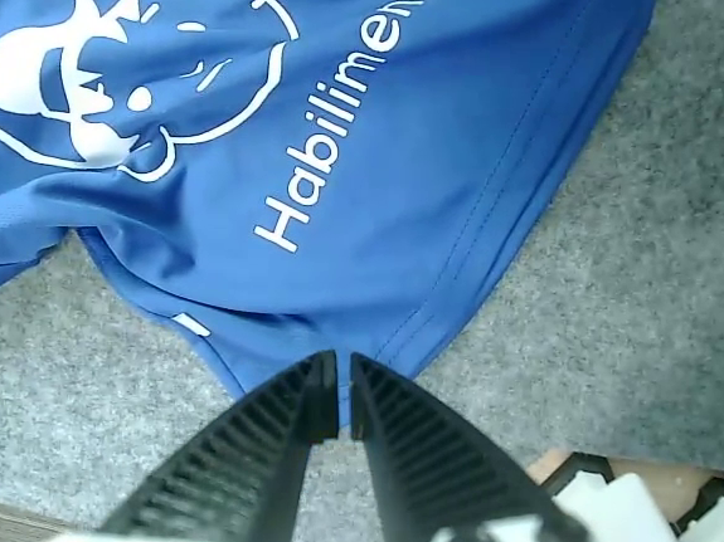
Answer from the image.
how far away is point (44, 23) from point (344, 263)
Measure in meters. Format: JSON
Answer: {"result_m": 0.144}
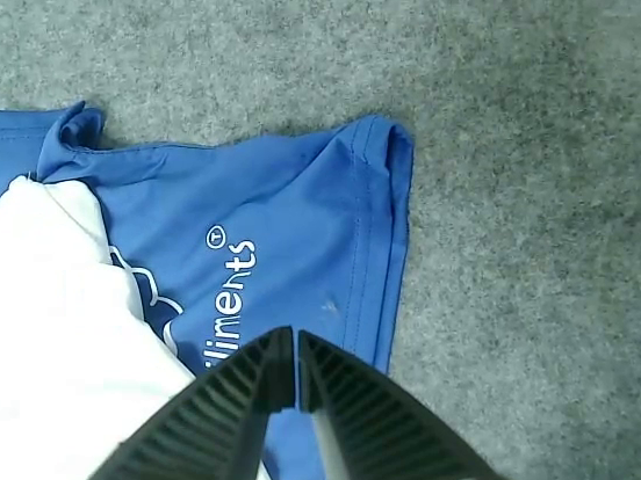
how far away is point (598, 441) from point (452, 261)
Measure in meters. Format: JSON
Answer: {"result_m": 0.110}
